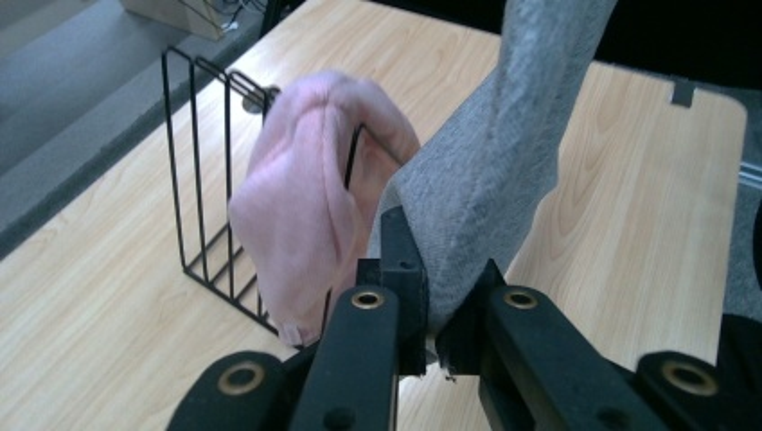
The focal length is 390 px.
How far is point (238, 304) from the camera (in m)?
0.339
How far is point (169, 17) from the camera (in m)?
1.588
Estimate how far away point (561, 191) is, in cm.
38.9
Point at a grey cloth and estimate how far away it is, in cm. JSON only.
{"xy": [469, 187], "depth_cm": 8.1}
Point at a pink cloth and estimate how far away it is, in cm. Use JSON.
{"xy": [301, 219], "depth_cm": 20.2}
